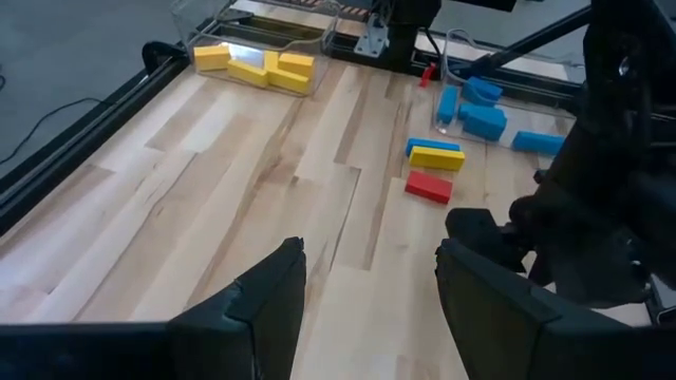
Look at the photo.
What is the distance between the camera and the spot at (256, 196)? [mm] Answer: 445 mm from the camera.
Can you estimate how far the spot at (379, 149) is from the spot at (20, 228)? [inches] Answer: Looks like 18.0 in.
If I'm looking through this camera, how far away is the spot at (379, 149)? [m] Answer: That's 0.523 m.
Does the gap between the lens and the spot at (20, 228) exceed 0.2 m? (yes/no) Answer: yes
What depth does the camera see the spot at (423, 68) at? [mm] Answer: Its depth is about 658 mm.
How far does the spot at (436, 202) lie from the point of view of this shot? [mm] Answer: It's 465 mm away.
